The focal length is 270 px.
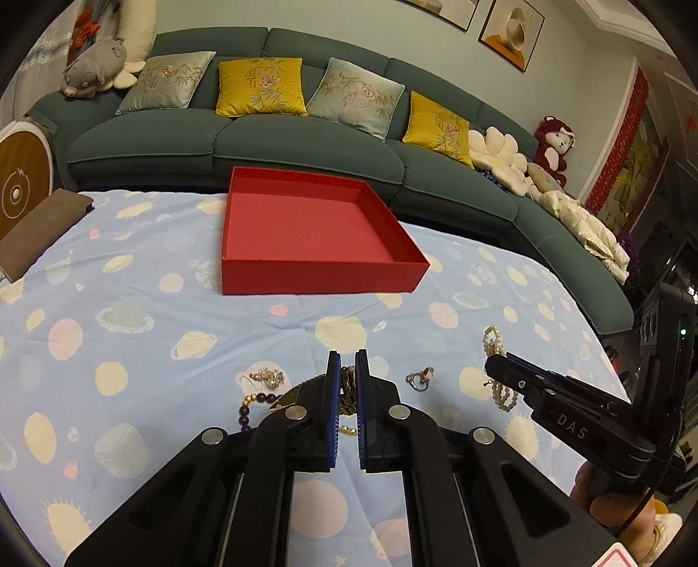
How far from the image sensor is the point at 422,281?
0.386m

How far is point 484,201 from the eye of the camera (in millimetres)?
1093

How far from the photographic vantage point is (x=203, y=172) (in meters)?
0.786

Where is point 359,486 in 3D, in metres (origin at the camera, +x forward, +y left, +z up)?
(0.169, -0.007, -0.149)

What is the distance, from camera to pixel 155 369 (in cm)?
18.0

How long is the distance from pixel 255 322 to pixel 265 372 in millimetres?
55

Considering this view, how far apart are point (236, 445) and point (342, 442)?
0.154 meters

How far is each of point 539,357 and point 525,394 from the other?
276 mm

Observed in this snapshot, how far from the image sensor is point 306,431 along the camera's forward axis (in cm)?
7.3

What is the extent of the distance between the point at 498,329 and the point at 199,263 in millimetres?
417

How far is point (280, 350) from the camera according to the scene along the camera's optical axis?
23.8cm

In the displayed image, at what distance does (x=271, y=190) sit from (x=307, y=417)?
42.9cm

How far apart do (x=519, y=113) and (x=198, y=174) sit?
7.356ft

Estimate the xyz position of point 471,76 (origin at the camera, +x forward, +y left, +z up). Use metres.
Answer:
(1.283, -0.837, 1.501)

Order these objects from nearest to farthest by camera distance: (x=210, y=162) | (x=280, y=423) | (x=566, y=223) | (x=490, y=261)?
(x=280, y=423) → (x=490, y=261) → (x=210, y=162) → (x=566, y=223)

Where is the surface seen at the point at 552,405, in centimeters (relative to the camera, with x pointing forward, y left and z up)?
(10.3, -10.5, -5.8)

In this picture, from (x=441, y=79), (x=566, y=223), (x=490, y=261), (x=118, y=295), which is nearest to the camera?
(x=118, y=295)

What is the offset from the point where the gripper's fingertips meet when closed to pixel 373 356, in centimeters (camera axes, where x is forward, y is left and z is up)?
(13.5, -2.3, -2.8)

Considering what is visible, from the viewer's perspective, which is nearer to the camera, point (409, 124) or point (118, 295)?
point (118, 295)

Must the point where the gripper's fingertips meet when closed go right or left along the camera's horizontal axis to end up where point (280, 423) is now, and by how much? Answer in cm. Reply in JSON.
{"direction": "left", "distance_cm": 2.0}

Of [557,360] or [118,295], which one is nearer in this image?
[118,295]

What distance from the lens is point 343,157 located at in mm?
874

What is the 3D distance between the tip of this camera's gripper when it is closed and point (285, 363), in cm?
11.9

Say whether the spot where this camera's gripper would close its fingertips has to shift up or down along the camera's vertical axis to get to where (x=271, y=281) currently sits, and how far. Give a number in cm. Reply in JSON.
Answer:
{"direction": "up", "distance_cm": 4.6}

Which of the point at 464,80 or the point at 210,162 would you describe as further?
the point at 464,80

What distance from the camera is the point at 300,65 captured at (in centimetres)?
99.9

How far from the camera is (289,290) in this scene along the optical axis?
0.931 feet
